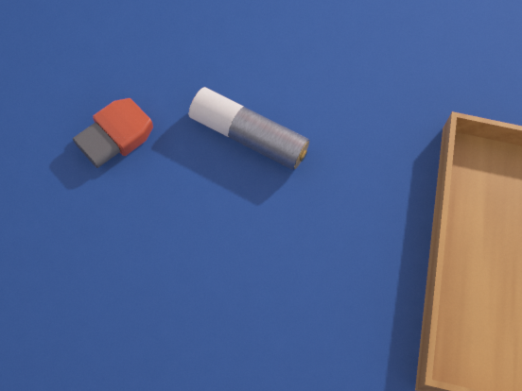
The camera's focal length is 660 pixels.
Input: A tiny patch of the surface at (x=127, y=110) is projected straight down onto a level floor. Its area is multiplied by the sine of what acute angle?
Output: ~81 deg.
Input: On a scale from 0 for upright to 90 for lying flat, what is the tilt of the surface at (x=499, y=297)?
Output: ~90 deg.
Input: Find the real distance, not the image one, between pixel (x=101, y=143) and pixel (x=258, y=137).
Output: ~0.064 metres.
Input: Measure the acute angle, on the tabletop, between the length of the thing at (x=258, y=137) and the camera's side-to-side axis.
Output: ~29 deg.
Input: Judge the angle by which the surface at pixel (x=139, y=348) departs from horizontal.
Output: ~0 deg.
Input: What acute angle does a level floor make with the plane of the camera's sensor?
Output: ~23 deg.
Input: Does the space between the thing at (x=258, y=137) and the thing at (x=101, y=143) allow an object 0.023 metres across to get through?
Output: No.
